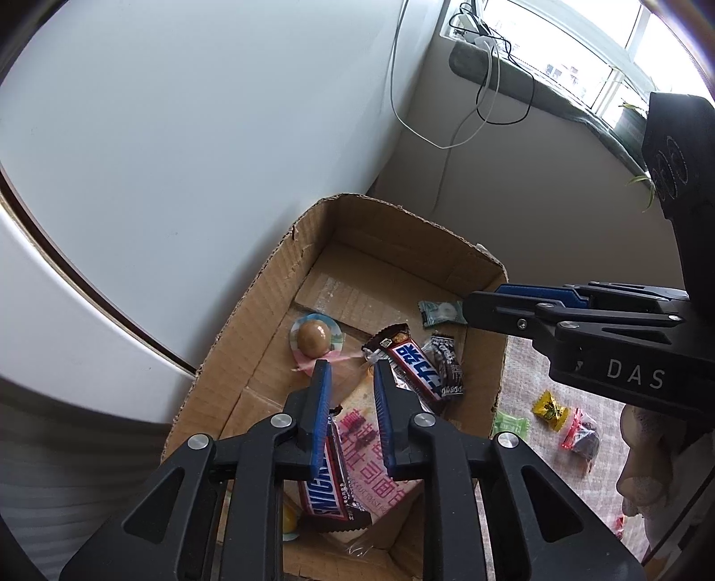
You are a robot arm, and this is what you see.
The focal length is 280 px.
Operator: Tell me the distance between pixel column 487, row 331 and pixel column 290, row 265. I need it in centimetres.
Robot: The distance is about 16.6 cm.
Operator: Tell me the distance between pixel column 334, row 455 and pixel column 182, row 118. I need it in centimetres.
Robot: The distance is about 17.1 cm.
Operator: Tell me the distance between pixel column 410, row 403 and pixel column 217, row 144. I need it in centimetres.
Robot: The distance is about 13.4 cm.
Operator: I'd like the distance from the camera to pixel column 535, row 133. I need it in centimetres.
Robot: 40.1 cm, roughly.
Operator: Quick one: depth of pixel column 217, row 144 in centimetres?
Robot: 10.0 cm, roughly.
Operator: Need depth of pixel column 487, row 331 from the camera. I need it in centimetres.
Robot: Somewhere near 20.5 cm.
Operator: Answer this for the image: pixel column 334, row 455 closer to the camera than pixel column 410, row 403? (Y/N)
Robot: N
